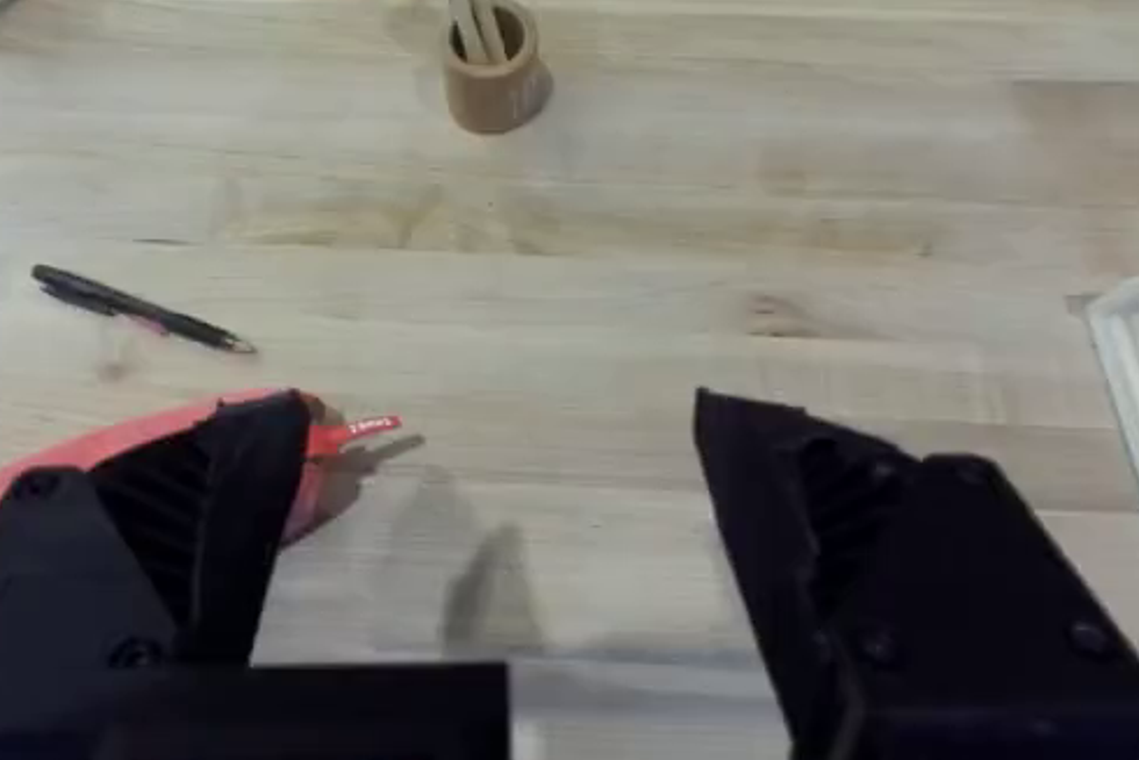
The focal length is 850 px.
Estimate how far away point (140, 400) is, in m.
0.485
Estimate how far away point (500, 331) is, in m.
0.492
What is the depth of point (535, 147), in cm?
53.3
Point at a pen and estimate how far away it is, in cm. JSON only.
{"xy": [70, 289], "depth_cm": 50.2}
